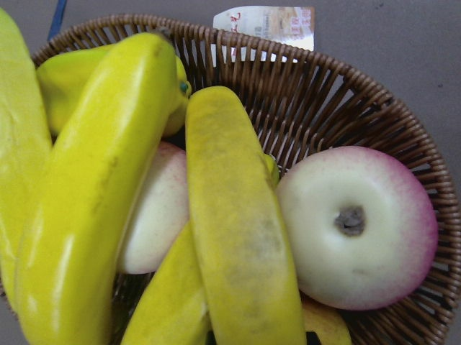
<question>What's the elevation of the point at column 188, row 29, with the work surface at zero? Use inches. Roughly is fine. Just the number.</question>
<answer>2</answer>
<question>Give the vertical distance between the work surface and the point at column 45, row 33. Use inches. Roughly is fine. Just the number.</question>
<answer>0</answer>
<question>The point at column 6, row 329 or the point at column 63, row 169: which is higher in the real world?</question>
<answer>point at column 63, row 169</answer>
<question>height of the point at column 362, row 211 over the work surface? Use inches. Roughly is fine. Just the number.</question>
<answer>3</answer>
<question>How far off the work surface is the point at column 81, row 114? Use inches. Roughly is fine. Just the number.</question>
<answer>4</answer>
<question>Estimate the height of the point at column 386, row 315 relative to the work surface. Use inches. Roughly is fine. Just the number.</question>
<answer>1</answer>
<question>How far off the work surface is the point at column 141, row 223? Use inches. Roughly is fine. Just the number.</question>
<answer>3</answer>
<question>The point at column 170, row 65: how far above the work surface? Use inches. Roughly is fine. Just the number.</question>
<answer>3</answer>
